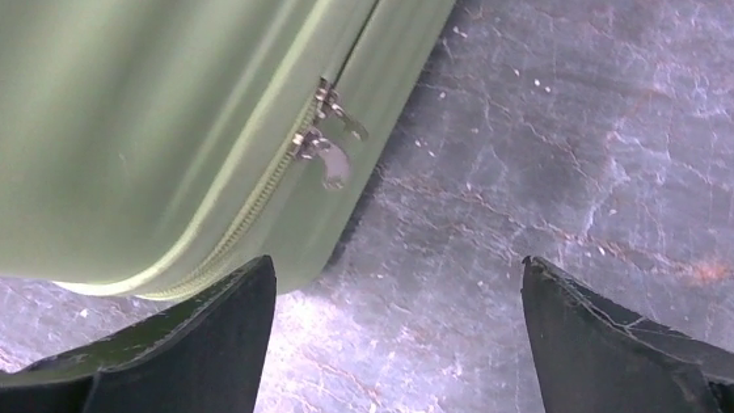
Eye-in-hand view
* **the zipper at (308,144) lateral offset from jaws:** 32 millimetres to the left.
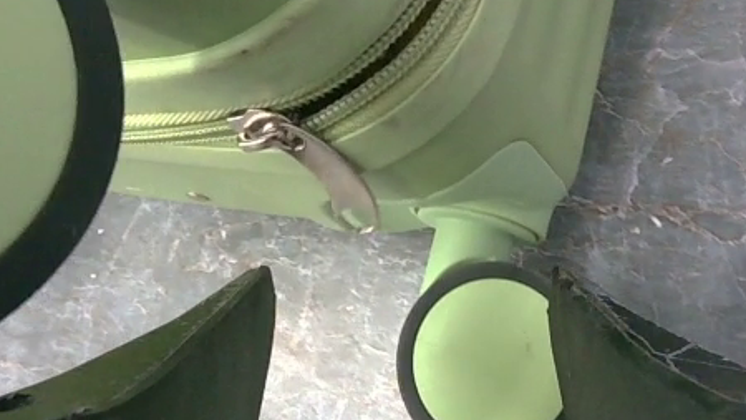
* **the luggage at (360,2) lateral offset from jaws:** 10 millimetres to the left.
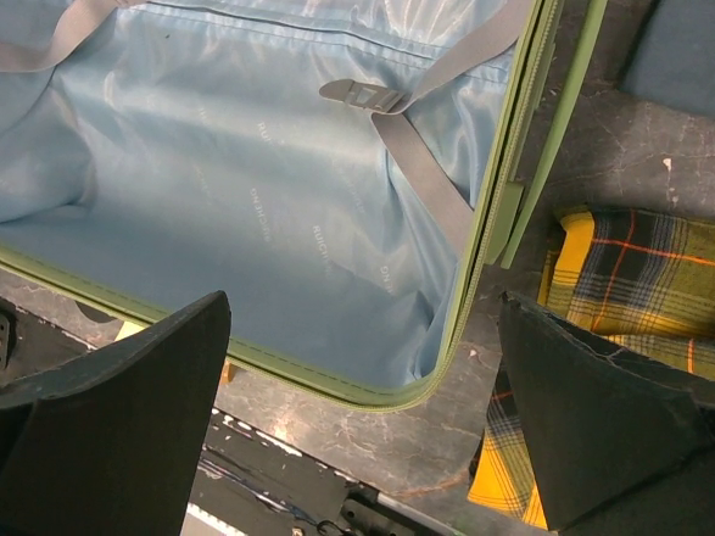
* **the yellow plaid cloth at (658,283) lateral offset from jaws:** 181 millimetres to the right.
